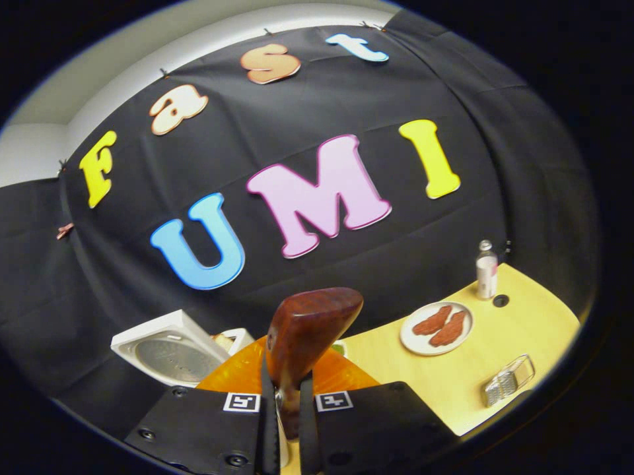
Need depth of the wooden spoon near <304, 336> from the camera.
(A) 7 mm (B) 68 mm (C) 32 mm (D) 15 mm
B

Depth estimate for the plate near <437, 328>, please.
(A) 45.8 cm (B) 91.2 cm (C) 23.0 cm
A

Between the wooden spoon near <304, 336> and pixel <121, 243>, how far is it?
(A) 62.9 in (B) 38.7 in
B

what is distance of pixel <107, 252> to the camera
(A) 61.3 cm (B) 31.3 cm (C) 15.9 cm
A

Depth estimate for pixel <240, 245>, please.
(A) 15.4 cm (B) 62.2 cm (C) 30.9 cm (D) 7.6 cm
B

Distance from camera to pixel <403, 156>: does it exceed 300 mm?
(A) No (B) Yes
B

